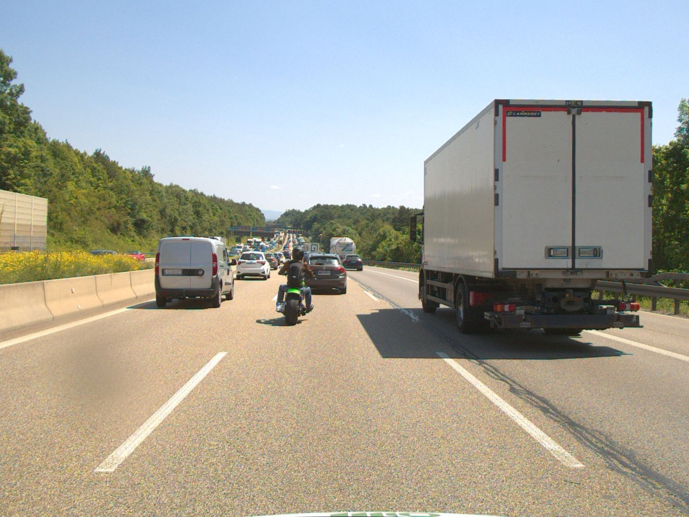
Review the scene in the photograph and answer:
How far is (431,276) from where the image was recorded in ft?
59.7

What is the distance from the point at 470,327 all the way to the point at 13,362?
800 centimetres

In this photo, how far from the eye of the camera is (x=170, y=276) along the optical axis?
18.3 metres

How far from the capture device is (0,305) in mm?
13043

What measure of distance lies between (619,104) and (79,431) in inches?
351

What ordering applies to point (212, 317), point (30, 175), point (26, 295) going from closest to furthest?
point (26, 295) → point (212, 317) → point (30, 175)

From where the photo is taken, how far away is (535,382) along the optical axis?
8.66 m

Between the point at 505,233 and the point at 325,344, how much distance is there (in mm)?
3592

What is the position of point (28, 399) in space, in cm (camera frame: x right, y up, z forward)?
(-333, -141, 735)

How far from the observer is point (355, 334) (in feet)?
44.7

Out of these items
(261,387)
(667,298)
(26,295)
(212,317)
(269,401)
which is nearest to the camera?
(269,401)

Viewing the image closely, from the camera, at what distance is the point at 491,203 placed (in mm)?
11546

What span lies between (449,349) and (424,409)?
465cm

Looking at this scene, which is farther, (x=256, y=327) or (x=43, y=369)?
(x=256, y=327)

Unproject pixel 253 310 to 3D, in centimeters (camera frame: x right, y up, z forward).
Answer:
(-244, -133, 1867)

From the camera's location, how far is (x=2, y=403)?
23.3 ft

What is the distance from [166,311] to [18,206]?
50988 mm

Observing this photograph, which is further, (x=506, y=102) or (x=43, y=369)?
(x=506, y=102)

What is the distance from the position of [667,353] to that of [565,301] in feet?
6.44

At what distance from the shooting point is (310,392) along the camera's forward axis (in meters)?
7.70

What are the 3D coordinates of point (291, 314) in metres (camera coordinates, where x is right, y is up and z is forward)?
(-1.08, -1.09, 14.23)

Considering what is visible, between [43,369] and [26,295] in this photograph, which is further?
[26,295]

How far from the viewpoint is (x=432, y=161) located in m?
17.7
